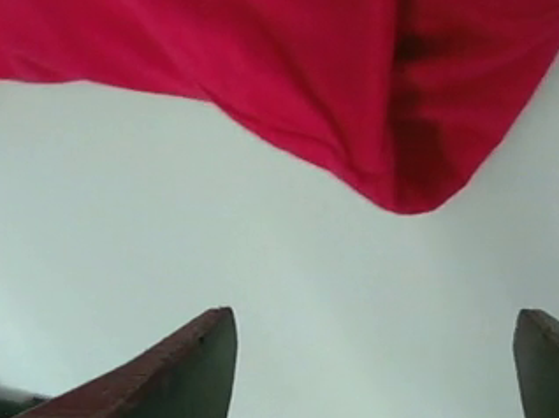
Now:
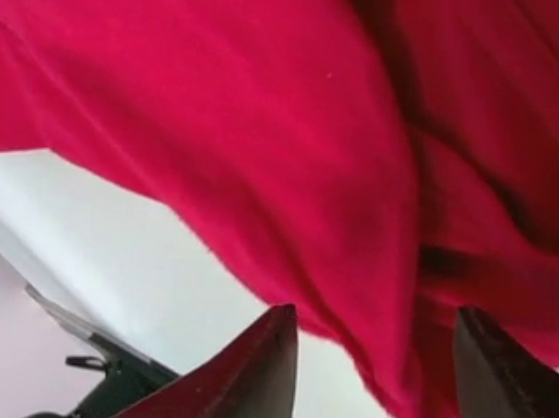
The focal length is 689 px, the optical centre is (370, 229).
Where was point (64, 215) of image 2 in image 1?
out of view
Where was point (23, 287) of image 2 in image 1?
out of view
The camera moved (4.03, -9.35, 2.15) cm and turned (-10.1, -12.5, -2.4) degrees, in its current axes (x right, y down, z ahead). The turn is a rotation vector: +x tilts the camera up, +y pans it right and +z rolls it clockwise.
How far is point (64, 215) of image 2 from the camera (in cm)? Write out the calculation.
Same point in image 1: out of view, so can't triangulate
Estimated depth ≈ 43.0 cm
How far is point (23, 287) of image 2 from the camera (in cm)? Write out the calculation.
Same point in image 1: out of view, so can't triangulate
Estimated depth ≈ 89.3 cm
